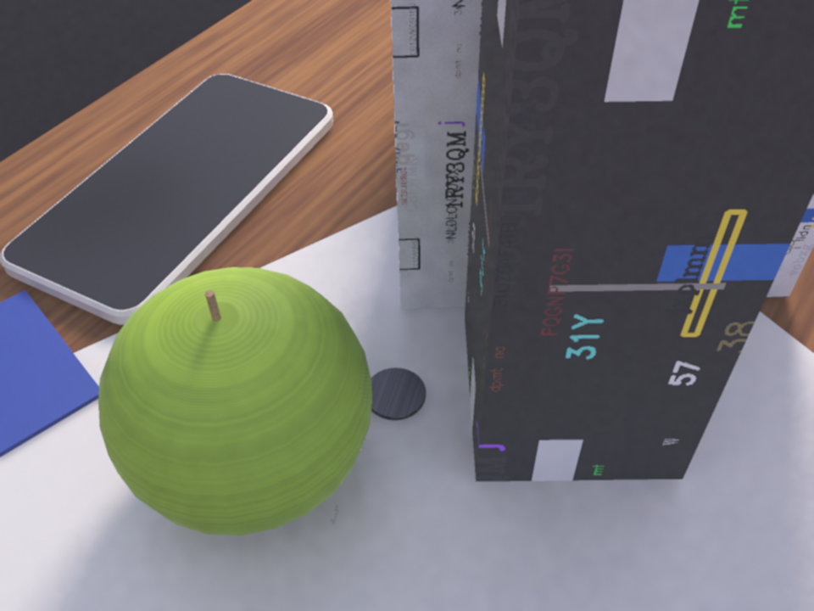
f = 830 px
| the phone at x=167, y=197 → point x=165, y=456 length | 18 cm |
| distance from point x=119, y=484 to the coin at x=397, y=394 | 10 cm |
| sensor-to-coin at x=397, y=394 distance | 30 cm |
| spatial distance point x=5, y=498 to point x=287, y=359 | 12 cm |
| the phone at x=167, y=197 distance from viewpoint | 37 cm |
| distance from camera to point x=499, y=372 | 23 cm |
